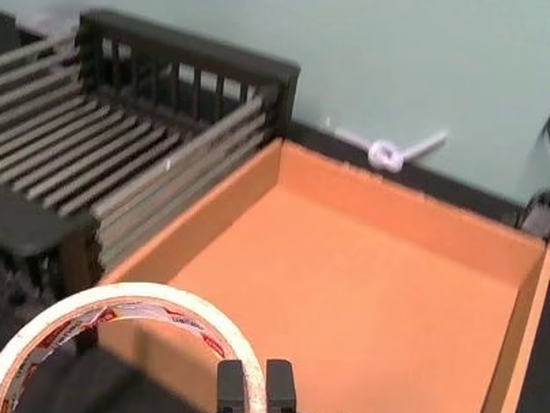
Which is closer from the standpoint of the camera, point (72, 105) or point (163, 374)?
point (163, 374)

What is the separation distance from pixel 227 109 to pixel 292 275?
0.172 m

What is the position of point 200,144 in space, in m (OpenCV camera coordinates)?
(-0.046, -0.038, 0.324)

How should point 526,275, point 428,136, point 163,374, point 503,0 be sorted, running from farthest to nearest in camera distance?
1. point 428,136
2. point 503,0
3. point 526,275
4. point 163,374

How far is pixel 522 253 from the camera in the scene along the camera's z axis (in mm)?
352

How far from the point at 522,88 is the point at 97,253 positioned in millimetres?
324

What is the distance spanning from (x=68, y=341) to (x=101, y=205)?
0.264 ft

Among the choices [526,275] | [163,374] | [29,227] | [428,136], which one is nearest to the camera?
[29,227]

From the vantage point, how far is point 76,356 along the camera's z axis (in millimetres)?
281

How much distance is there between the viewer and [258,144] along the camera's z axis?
405 mm

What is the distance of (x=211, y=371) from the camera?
0.241 m

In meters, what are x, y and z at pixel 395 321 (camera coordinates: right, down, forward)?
(0.073, 0.070, 0.329)

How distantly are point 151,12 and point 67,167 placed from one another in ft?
0.778

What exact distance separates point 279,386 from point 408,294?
20.0 cm

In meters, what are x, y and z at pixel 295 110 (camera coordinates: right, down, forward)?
(0.019, -0.094, 0.528)

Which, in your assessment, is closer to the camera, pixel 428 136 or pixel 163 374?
pixel 163 374

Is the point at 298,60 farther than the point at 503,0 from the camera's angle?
Yes

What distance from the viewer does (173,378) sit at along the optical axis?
26.5cm

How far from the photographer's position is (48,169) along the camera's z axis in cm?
39.7

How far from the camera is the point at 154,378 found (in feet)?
0.907

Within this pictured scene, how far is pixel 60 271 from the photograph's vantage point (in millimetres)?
241

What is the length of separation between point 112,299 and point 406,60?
1.111 feet

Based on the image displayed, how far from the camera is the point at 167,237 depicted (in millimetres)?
310
